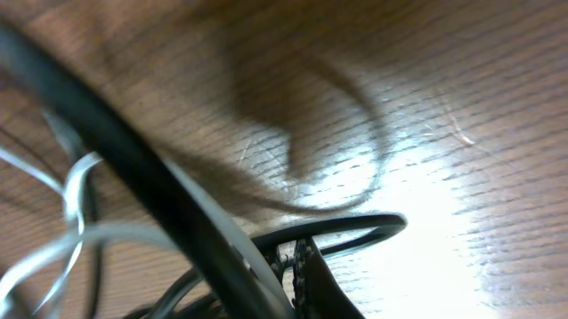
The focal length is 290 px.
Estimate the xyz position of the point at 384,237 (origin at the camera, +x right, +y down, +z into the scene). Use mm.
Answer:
(41, 32, 119)

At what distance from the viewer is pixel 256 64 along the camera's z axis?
0.096 metres

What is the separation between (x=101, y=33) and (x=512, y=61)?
132 mm

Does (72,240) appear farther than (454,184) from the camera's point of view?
Yes

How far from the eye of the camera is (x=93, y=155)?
12.7 cm

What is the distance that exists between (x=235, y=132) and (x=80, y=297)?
6.76 inches

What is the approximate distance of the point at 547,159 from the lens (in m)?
0.093

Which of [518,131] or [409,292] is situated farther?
[409,292]

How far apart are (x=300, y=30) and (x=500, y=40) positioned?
0.185ft

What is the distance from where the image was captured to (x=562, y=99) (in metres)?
0.085

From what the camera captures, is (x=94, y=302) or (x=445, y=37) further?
(x=94, y=302)

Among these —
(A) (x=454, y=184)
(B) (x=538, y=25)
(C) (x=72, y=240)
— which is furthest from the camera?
(C) (x=72, y=240)

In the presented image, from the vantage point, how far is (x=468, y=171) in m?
0.100

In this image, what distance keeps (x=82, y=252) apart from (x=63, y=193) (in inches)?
1.72

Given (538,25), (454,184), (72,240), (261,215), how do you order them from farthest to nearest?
(72,240), (261,215), (454,184), (538,25)

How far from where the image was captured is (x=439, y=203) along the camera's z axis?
10.8cm

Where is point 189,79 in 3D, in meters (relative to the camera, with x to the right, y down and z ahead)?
(-0.034, -0.029, 0.103)

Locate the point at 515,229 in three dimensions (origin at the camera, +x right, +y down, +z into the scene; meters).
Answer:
(0.086, 0.026, 0.107)

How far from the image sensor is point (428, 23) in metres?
0.081

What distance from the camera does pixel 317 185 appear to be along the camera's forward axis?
11.4 centimetres

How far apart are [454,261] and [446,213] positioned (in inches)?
1.01

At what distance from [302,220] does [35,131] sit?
0.415ft

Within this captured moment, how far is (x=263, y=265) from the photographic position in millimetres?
73
